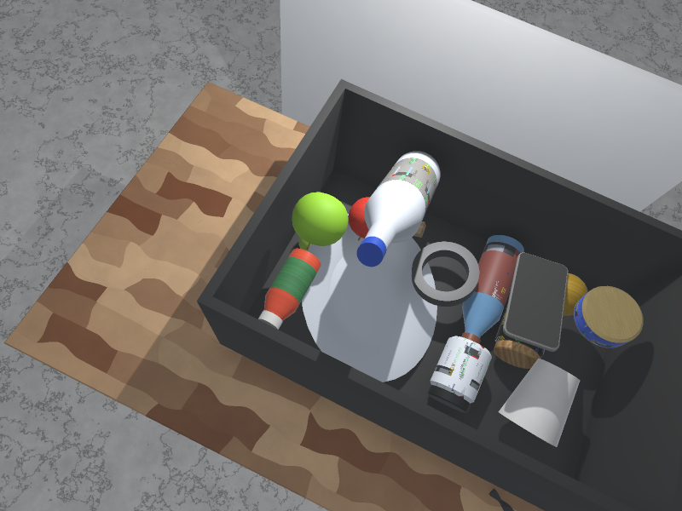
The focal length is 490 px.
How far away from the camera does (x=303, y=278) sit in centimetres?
65.3

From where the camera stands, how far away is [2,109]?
1.810 m

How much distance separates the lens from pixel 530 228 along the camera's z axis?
818 millimetres

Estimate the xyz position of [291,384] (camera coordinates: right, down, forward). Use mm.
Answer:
(-79, 204, 770)

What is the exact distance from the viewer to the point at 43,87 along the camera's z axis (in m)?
1.866

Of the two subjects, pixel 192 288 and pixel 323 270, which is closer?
pixel 323 270

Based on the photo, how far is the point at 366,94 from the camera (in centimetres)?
73.4

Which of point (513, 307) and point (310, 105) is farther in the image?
point (310, 105)

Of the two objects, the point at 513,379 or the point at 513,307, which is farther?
the point at 513,379

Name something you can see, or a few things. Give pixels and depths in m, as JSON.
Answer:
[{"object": "cup", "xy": [542, 401], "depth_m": 0.694}, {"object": "can", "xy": [608, 317], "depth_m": 0.685}, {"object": "bottle", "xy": [289, 287], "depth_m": 0.641}]

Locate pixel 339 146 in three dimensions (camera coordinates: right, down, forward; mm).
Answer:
(-2, -194, 863)

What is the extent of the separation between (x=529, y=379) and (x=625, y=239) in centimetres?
25.7

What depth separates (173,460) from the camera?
1399mm

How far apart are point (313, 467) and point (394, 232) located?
0.386 m

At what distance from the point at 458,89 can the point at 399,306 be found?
628mm

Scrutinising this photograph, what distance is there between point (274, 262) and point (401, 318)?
0.232 meters

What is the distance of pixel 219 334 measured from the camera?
0.708 meters

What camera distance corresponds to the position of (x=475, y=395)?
73.1 cm
